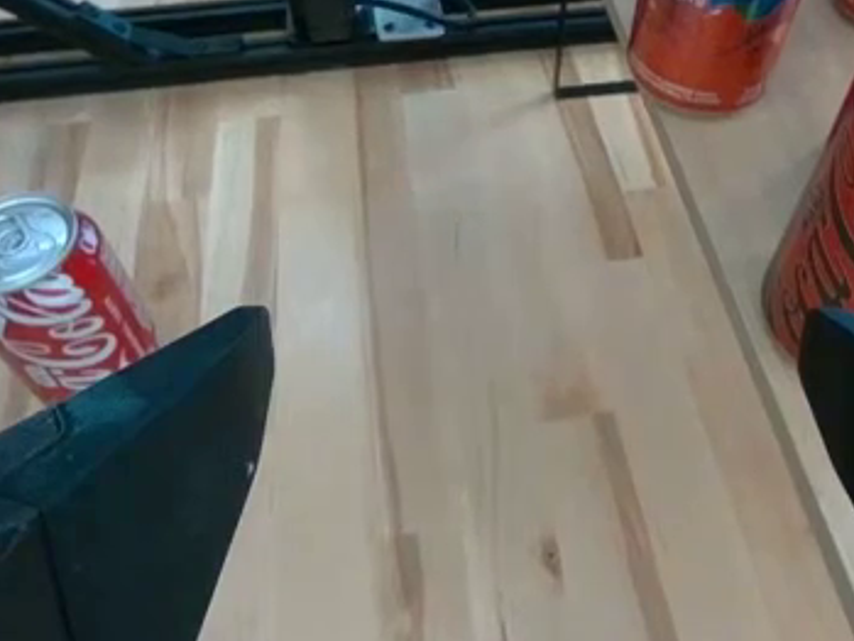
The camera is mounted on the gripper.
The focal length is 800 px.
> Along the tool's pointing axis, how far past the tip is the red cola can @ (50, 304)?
7.9 inches
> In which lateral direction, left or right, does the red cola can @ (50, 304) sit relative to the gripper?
left
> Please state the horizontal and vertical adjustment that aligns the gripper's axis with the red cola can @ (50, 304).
left: 7.6 inches / down: 3.8 inches
